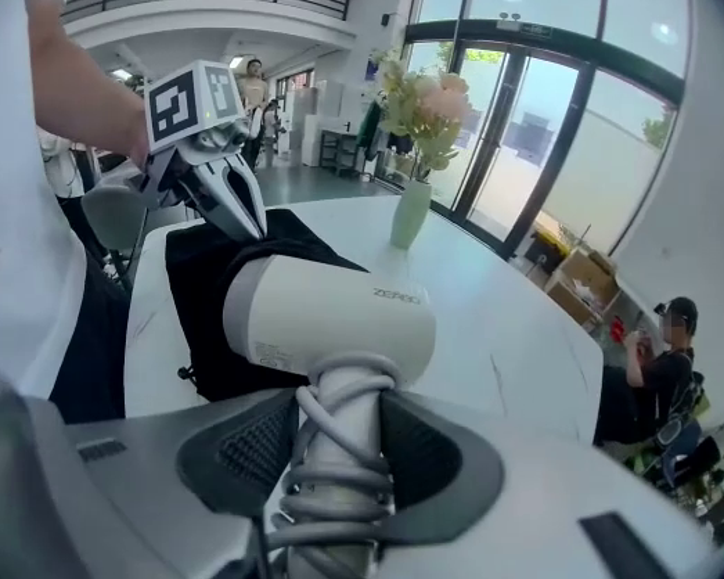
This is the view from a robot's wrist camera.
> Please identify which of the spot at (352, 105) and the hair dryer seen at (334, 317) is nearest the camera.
Of the spot at (352, 105) and the hair dryer seen at (334, 317), the one in front from the camera's view is the hair dryer seen at (334, 317).
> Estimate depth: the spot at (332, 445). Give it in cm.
The spot at (332, 445) sits 7.7 cm from the camera.
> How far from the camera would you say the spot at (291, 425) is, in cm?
The estimated depth of the spot at (291, 425) from the camera is 8.6 cm.
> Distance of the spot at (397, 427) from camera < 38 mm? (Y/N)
N
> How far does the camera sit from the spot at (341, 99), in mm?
The distance between the lens and the spot at (341, 99) is 3032 mm.
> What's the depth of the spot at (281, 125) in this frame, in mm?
In camera coordinates, the spot at (281, 125) has a depth of 3686 mm.
